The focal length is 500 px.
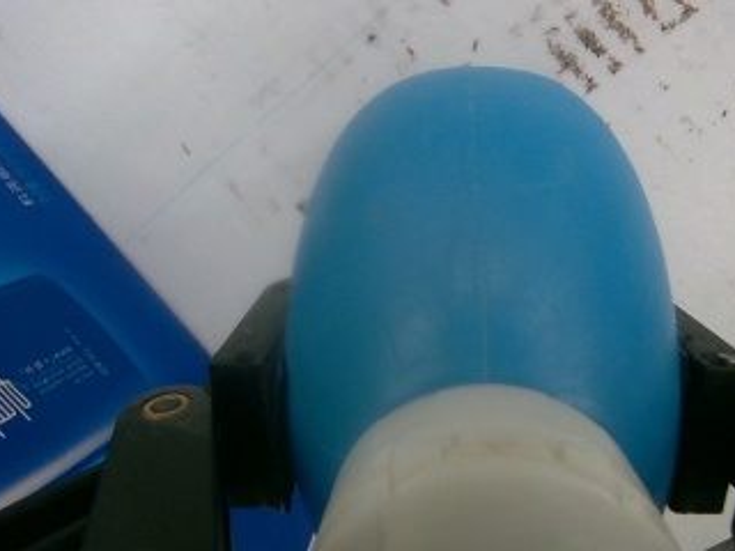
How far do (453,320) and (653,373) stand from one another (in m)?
0.031

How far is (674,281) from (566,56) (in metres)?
0.107

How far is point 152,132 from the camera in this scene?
8.90 inches

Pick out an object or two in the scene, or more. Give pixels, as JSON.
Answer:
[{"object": "pale collar", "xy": [485, 483]}]

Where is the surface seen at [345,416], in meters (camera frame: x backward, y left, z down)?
(-0.070, 0.003, 0.020)

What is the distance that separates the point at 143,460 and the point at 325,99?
178 mm

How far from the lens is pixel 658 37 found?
7.29 inches

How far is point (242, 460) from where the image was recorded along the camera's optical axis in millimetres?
76

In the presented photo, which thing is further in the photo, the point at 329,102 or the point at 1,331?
the point at 329,102

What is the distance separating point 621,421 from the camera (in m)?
0.066

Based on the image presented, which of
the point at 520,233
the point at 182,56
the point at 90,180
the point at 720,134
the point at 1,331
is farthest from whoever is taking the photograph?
the point at 90,180

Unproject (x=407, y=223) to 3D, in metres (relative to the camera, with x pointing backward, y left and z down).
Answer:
(-0.074, -0.006, -0.008)

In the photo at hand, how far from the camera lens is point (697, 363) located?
0.240 ft

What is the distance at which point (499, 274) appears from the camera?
0.227 feet

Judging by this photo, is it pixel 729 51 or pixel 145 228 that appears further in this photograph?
pixel 145 228

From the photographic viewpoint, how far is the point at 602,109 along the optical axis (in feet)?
0.640

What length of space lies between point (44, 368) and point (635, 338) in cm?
18.0

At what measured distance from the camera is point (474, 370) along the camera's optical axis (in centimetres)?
6.6
